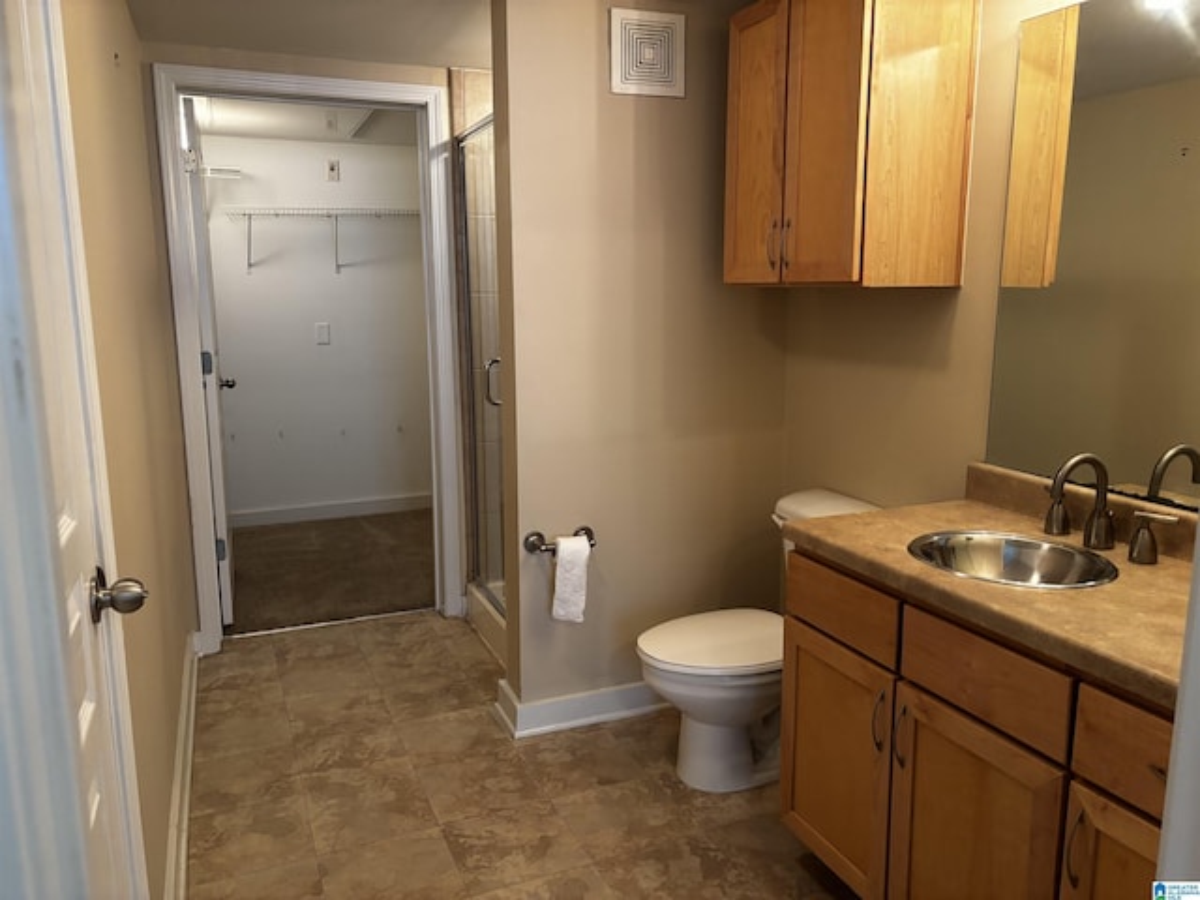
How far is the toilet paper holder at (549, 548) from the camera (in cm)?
277.3
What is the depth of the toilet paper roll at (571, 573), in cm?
276.4
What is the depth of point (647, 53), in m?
2.680
